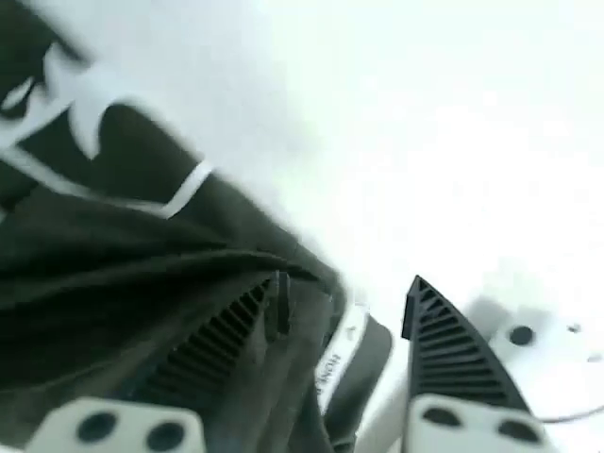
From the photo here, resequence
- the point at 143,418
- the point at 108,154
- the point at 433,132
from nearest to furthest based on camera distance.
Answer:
the point at 143,418 → the point at 108,154 → the point at 433,132

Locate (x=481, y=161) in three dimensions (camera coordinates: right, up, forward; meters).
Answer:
(0.077, 0.030, 0.195)

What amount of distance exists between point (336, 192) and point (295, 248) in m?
0.03

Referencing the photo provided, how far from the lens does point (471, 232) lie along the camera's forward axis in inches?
7.69

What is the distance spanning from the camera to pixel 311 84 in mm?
175

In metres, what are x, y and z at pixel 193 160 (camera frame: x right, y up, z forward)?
(-0.045, 0.025, 0.164)

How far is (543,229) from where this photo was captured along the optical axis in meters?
0.20

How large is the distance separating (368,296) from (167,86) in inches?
4.64

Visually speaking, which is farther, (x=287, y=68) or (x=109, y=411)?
(x=287, y=68)

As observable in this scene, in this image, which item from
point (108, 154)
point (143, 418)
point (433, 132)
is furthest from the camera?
point (433, 132)

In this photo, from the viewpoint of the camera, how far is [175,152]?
16.2cm

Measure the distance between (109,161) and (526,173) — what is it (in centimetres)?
18.0

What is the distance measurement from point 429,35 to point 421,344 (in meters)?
0.14

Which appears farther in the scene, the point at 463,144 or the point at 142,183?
the point at 463,144

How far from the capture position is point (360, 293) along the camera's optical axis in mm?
184

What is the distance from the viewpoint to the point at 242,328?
0.10 meters

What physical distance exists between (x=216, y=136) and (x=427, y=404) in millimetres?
127

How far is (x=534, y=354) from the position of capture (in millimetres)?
171

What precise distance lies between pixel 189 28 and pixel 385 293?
134 mm

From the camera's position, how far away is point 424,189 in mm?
189

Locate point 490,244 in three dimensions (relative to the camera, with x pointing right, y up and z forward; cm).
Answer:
(8.3, -0.8, 19.8)

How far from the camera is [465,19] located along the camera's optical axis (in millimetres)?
190

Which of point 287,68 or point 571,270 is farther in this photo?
point 571,270
